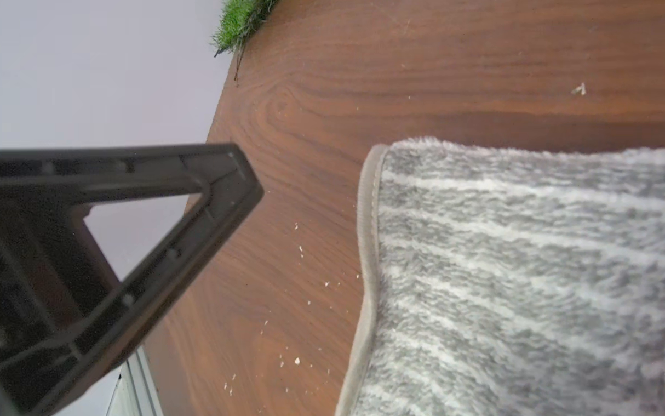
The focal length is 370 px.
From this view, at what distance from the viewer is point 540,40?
0.159 metres

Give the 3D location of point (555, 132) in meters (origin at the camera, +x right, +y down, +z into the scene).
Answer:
(0.089, -0.028, 0.143)

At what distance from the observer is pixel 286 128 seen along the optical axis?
0.325 meters

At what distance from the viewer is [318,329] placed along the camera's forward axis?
23.0cm

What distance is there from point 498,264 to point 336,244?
0.126m

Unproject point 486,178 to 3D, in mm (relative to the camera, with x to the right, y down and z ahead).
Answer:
(55, -9, 127)

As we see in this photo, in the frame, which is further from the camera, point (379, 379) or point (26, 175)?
point (379, 379)

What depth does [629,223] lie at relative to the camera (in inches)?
3.70

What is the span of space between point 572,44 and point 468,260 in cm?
9.4

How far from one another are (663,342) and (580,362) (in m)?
0.020

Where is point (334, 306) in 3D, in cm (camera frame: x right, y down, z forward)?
(0.2, 5.7, 22.3)

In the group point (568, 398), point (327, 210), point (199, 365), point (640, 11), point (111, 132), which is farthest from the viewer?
point (111, 132)

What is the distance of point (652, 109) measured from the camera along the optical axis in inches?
4.72

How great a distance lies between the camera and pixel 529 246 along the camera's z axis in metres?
0.112

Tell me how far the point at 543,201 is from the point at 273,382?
0.704 feet

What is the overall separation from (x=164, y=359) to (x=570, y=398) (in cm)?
44.7

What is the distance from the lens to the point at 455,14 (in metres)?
0.202

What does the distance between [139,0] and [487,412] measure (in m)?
0.556

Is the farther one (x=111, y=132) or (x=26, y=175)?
(x=111, y=132)

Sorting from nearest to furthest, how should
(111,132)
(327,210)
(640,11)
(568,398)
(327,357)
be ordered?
(568,398) → (640,11) → (327,357) → (327,210) → (111,132)

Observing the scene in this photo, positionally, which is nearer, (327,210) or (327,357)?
(327,357)

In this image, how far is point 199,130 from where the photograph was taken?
544mm

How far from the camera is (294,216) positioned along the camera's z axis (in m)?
0.282
